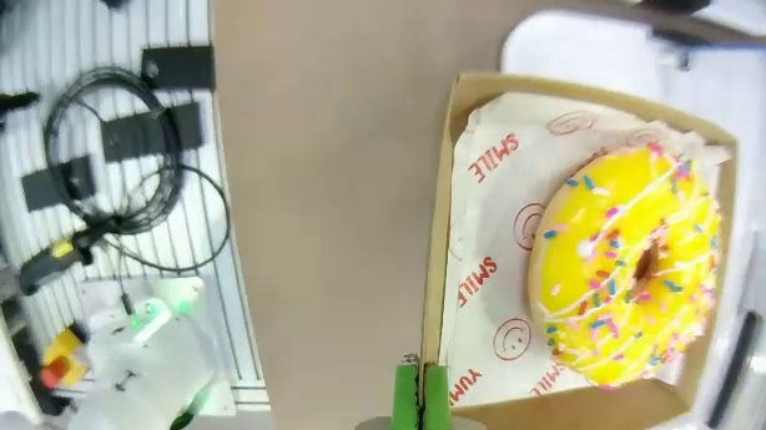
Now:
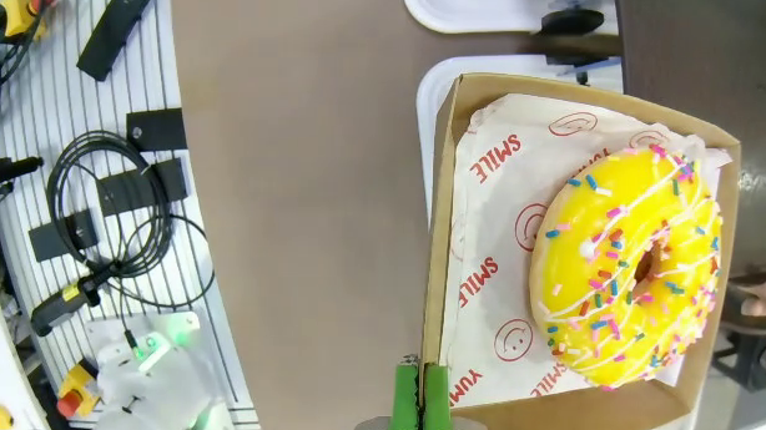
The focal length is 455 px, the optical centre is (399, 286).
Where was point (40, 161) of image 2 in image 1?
[38, 97]
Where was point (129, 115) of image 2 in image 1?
[145, 50]
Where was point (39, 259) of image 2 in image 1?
[30, 209]
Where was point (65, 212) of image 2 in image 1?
[62, 157]
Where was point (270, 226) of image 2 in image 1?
[308, 185]
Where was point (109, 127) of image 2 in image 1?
[121, 63]
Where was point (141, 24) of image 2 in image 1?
out of view
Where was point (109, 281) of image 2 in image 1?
[106, 237]
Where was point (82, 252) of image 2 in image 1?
[79, 203]
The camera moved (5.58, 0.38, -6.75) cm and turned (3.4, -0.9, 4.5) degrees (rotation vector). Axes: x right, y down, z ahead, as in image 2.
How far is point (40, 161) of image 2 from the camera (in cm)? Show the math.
In image 1: (38, 97)
Lens distortion: too large to triangulate
Estimated depth ≈ 48.8 cm
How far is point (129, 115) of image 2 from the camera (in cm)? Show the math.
In image 1: (145, 50)
Lens distortion: too large to triangulate
Estimated depth ≈ 53.3 cm
